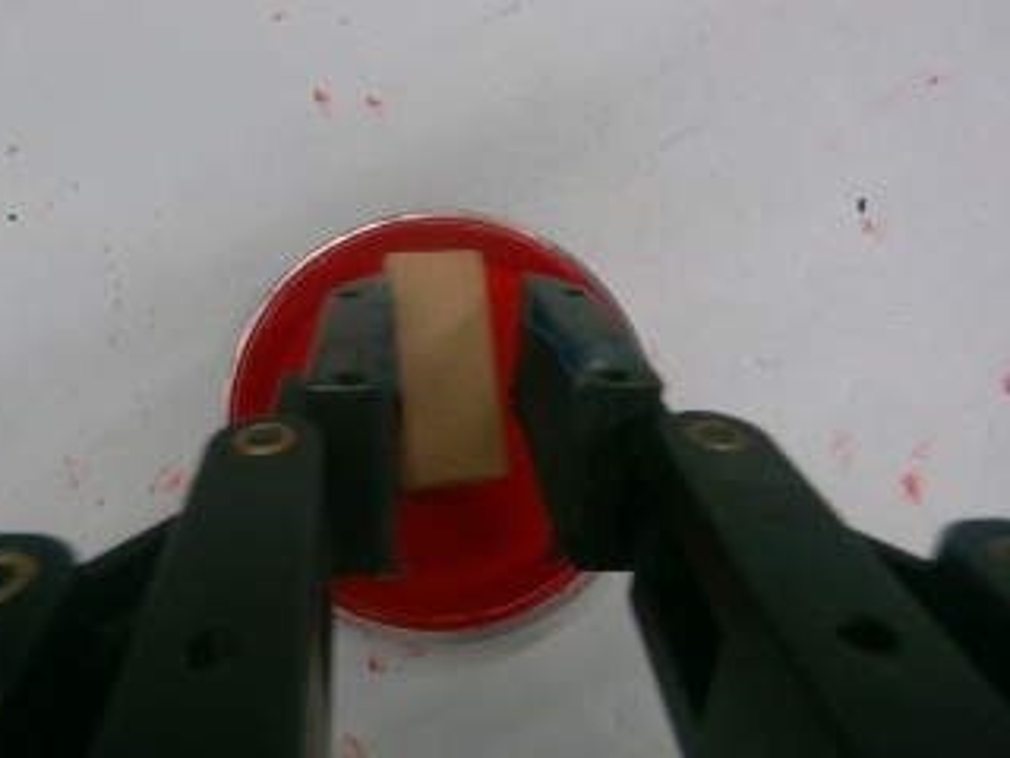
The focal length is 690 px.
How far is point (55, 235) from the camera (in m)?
0.151
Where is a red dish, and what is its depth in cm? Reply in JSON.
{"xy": [446, 547], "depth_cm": 12.2}
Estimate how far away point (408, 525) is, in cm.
12.3
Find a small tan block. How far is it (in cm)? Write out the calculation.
Position in the image: (446, 367)
Edges: (436, 250), (457, 486)
Size in pixels = sqrt((457 - 436)^2 + (486 - 250)^2) = 237 px
True size: about 3.6 cm
Depth = focal length * true size / size in pixels = 690 * 3.6 / 237 = 10.5 cm
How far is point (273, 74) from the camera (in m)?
0.156
